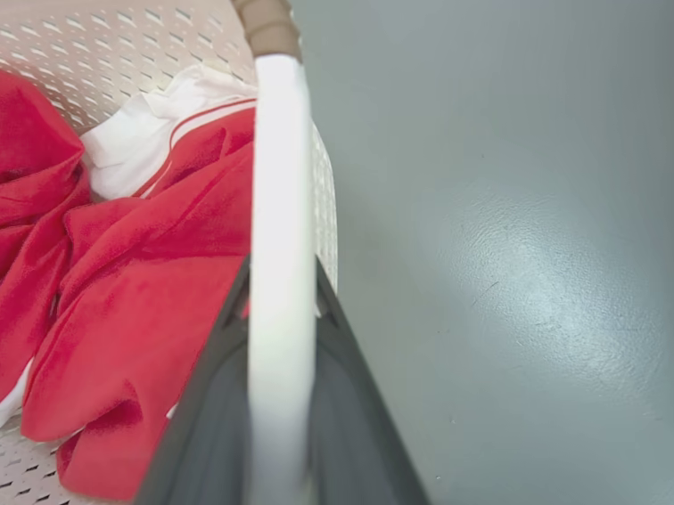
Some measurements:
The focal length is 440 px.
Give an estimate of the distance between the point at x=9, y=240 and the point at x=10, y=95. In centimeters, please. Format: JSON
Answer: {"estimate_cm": 7.1}
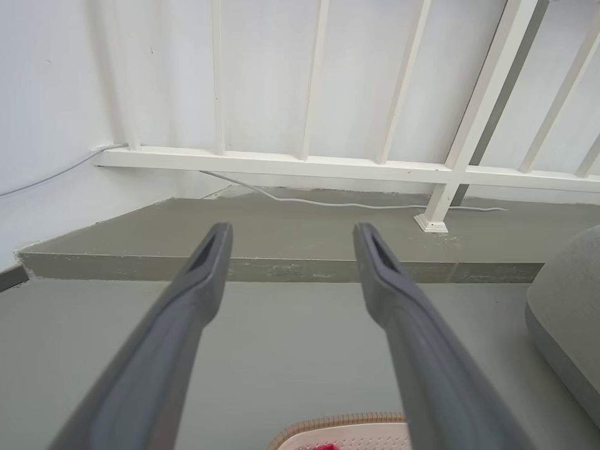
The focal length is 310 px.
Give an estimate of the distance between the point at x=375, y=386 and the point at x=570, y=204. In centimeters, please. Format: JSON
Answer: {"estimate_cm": 108.3}
